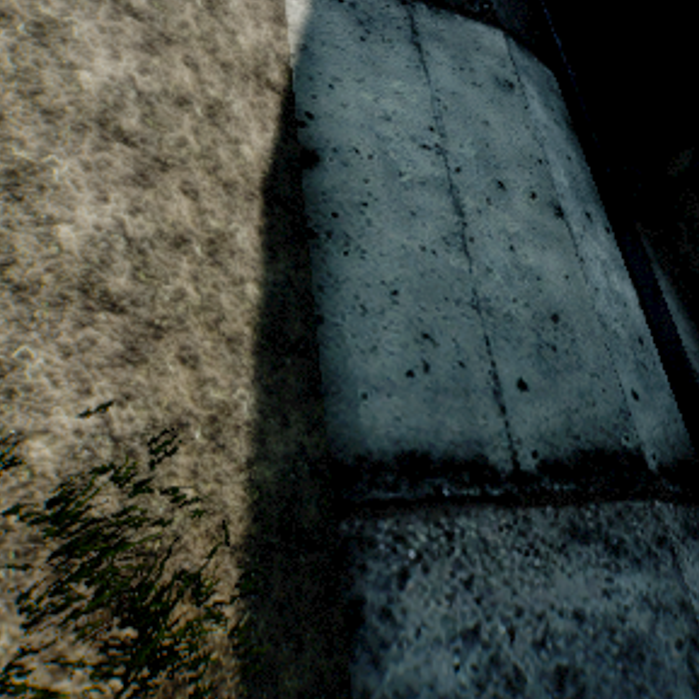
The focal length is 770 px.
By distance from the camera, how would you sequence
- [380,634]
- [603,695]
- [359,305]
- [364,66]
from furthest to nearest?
1. [364,66]
2. [359,305]
3. [603,695]
4. [380,634]

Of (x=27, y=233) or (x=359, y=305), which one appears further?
(x=359, y=305)

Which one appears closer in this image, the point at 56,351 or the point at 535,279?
the point at 56,351

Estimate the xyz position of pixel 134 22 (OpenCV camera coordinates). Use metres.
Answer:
(-1.25, -1.95, 4.60)

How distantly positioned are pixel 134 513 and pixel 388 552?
1.29 meters

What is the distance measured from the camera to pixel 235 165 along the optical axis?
15.3 feet

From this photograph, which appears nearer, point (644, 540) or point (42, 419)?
point (42, 419)

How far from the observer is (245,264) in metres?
4.39

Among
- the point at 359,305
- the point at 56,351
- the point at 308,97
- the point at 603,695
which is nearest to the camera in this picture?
the point at 56,351

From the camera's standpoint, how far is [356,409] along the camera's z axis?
4.42m

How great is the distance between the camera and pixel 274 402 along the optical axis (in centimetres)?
414

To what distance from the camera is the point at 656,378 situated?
5.82 metres

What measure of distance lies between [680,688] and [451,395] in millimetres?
2023

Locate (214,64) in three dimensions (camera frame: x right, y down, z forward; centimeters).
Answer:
(-85, -185, 493)

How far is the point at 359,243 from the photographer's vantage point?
16.4ft

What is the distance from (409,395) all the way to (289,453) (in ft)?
2.82

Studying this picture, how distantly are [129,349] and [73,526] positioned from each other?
79cm

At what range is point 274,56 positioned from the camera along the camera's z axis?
5.42m

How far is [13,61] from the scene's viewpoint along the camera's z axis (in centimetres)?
392

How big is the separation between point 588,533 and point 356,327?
1.82 metres

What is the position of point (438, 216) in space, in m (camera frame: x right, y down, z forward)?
(0.65, -0.96, 5.40)

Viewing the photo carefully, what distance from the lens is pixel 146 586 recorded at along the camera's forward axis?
317 centimetres

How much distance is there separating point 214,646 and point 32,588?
0.77 metres
